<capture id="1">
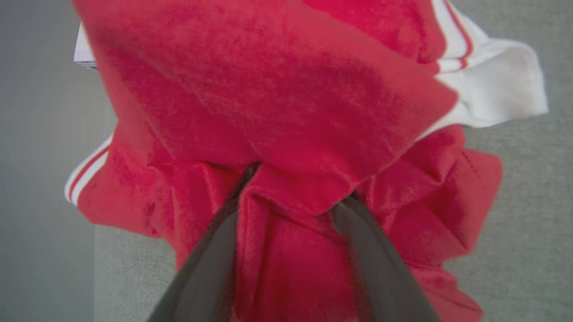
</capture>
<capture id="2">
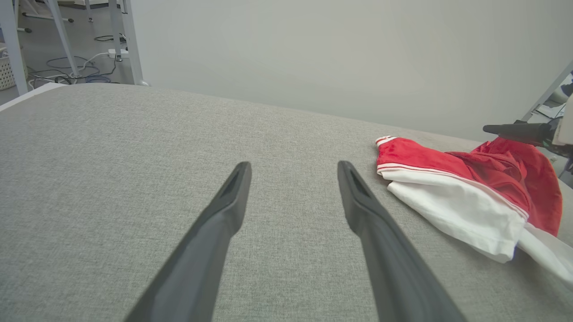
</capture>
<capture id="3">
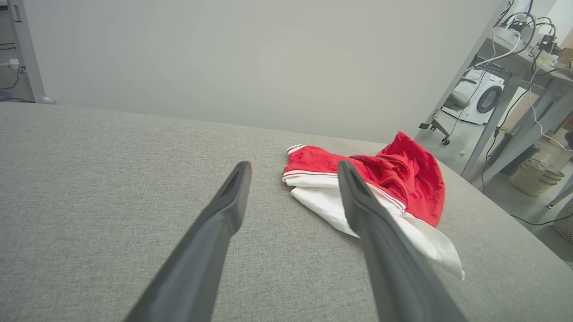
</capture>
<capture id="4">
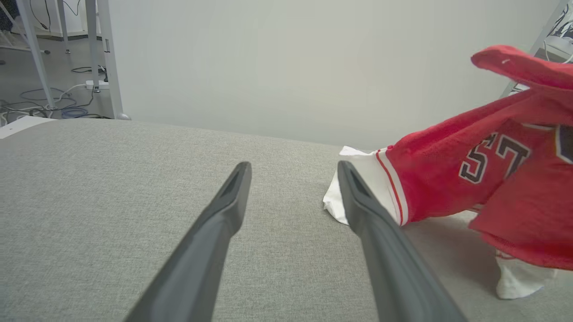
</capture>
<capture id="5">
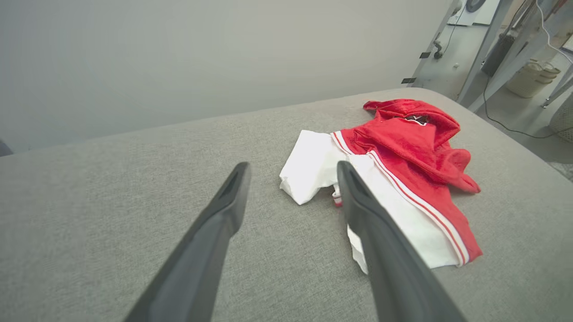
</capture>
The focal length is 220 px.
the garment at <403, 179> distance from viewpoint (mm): 273
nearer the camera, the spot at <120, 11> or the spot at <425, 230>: spot at <425, 230>
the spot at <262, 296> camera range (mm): 186
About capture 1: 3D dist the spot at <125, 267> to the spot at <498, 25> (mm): 255
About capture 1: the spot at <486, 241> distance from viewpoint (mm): 92
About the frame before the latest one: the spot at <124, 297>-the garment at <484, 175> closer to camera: spot at <124, 297>
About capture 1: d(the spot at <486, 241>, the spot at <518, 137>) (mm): 48
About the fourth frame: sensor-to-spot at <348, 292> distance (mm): 213
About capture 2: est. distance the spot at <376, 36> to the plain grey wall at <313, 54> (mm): 159
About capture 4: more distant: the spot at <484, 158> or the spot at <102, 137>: spot at <102, 137>
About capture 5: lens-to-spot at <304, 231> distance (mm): 231
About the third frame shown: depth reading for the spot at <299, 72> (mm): 617
